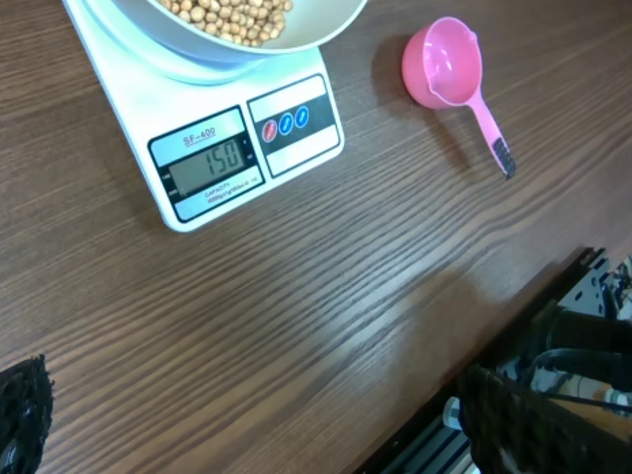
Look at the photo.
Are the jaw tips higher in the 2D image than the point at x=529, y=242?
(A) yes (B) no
(B)
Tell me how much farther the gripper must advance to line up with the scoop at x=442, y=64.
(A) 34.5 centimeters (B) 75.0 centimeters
(A)
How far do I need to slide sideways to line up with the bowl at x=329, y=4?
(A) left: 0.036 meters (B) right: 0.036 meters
(B)
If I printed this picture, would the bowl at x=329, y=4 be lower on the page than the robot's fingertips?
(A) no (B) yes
(A)
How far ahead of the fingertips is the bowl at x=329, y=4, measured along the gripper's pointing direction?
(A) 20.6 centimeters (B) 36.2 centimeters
(A)
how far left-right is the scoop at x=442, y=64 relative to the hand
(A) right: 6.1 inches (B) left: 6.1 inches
(A)
